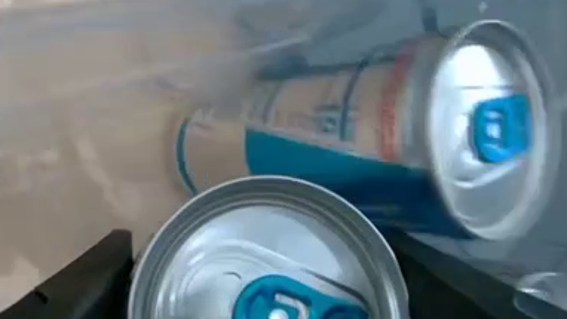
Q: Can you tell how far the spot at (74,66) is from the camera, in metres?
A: 0.190 metres
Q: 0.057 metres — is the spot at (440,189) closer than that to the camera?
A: no
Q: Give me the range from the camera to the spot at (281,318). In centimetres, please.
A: 8.2 centimetres
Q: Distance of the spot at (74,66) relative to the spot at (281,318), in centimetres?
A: 15.2 centimetres
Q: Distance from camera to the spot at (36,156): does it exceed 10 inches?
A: no
